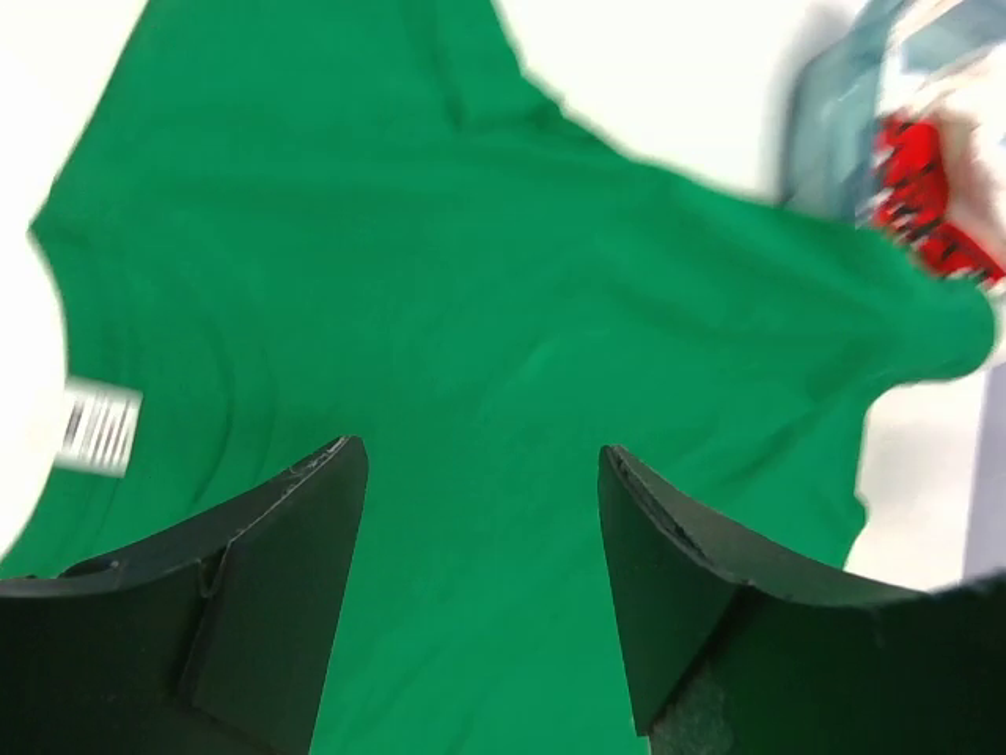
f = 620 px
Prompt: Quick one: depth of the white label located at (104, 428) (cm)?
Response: 27.4 cm

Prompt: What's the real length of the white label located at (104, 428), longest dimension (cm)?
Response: 4.0 cm

